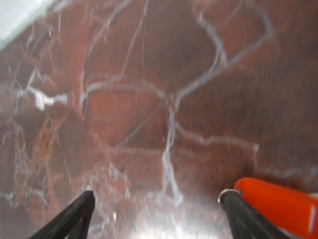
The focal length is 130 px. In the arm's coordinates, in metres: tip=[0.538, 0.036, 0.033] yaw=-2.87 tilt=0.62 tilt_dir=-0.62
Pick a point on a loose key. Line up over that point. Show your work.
Loose key: pixel (292, 206)
Where the gripper would land: (166, 184)
Offset right in the image ≈ 0.077 m
Offset up in the image ≈ 0.005 m (measured in the arm's xy plane; from this camera angle, the point appears below the landing spot)
Image right, in the arm's axes = (cos(yaw), sin(yaw)) = (cos(-2.87), sin(-2.87)) = (-0.963, -0.268)
Image up, in the arm's axes = (-sin(yaw), cos(yaw)) = (0.268, -0.963)
Move = offset right × image right + offset up × image up = 0.077 × (-0.963, -0.268) + 0.005 × (0.268, -0.963) = (-0.073, -0.025) m
New position = tip + move = (0.538, 0.036) + (-0.073, -0.025) = (0.465, 0.011) m
Distance to move = √((-0.073)² + (-0.025)²) = 0.077 m
Lined up before the move (within 0.02 m)? 0.077 ≥ 0.02, so no
